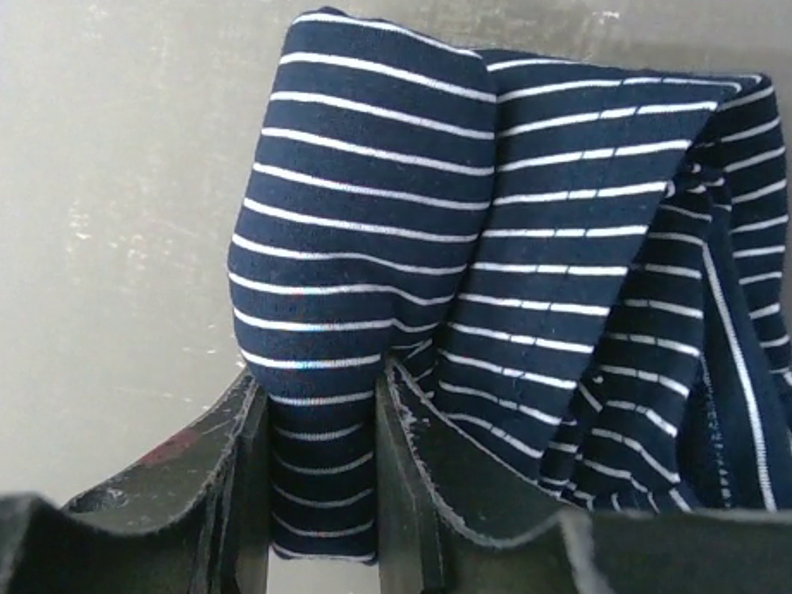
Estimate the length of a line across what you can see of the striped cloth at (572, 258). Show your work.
Actual span ≈ 9.9 cm
Opposite edges: (233, 298), (785, 233)
Span in pixels = √((785 - 233)² + (298 - 233)²) = 556 px
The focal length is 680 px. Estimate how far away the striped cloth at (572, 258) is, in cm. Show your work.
Distance = focal length · actual span / span in pixels = 680 · 9.9 / 556 = 12.1 cm
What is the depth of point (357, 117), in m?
0.114
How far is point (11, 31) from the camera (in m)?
0.208
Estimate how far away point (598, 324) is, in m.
0.111
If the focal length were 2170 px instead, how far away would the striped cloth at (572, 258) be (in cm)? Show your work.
Distance = focal length · actual span / span in pixels = 2170 · 9.9 / 556 = 38.6 cm
